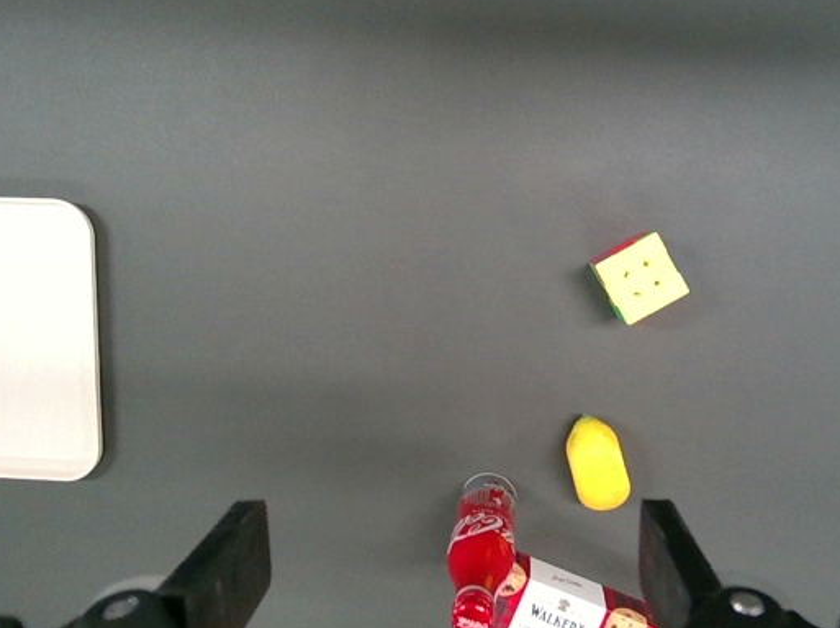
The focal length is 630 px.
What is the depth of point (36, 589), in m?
0.615
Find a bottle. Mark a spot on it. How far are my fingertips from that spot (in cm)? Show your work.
Where the fingertips would meet: at (447, 511), depth ≈ 15.5 cm
Bottle: at (482, 551), depth ≈ 46.2 cm
Ahead = object depth - fingertip depth = 46.2 - 15.5 = 30.7 cm
Right of the fingertips ≈ 0.6 cm
Down from the fingertips ≈ 13.6 cm
Distance = √(ahead² + right² + down²) = √(30.7² + 0.6² + 13.6²) = 33.6 cm
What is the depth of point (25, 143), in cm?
57.3
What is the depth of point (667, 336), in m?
0.568
